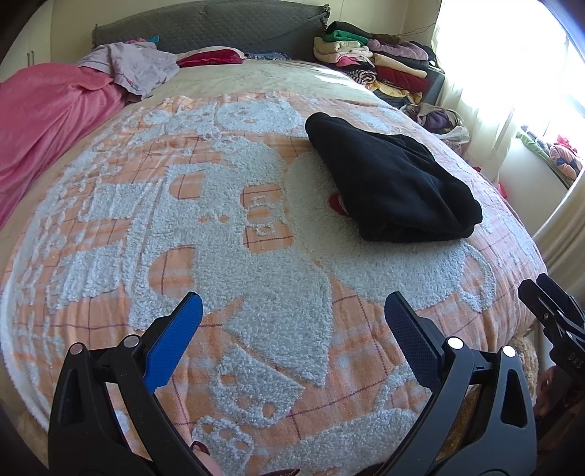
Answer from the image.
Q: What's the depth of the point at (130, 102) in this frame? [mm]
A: Depth: 531 mm.
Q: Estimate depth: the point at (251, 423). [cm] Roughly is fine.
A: Estimated at 11 cm.
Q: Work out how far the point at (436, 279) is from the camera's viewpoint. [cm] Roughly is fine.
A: About 21 cm from the camera.
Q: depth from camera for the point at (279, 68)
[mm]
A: The camera is 985 mm from the point at (279, 68).
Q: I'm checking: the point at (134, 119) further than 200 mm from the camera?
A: Yes.
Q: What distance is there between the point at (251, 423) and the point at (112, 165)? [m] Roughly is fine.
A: 0.39 m or so.
